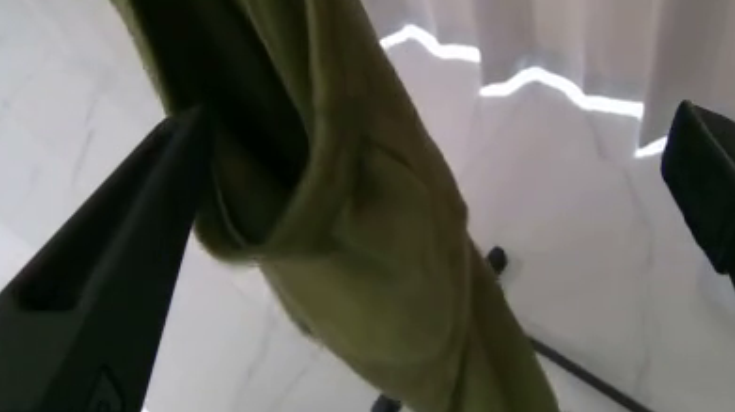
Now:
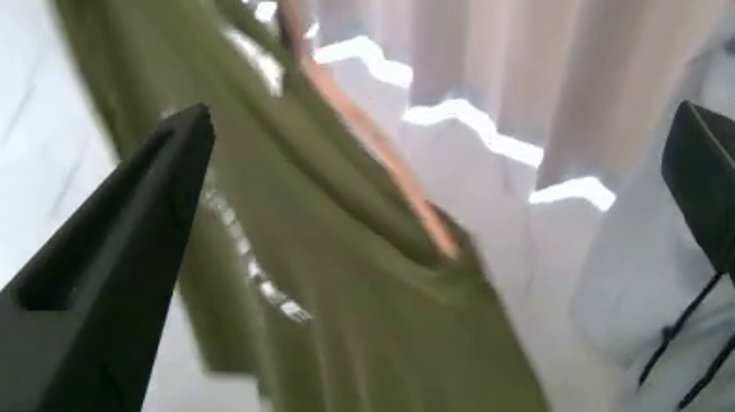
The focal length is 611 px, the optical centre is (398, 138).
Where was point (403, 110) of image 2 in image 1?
[476, 87]
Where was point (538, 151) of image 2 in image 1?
[636, 104]
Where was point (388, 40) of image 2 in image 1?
[442, 22]
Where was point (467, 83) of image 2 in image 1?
[541, 49]
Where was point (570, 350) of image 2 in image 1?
[714, 326]
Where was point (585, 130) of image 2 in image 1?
[688, 76]
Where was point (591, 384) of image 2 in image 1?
out of view
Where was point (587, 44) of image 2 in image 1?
out of view
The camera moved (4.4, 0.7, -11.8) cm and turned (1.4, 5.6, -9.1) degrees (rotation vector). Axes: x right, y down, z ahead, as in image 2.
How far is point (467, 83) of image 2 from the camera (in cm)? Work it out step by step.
Match in image 1: (541, 49)
Lens distortion: small
Corrected for the turn = (541, 49) rotated by (-1.4, -5.6, 9.1) degrees = (490, 84)
Shift in x = 490 − 467 = 23 px
Pixels from centre = 490 − 398 = 92 px
Depth = (focal length × move right − pixels from centre × move ahead) / shift = (611 × 4.4 − 92 × (-11.8)) / 23 = (2688.4 − (-1085.6)) / 23 = 3774 / 23 = 164.1 cm
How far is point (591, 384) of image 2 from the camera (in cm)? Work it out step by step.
Match in image 1: out of view, so can't triangulate
Estimated depth ≈ 119.7 cm
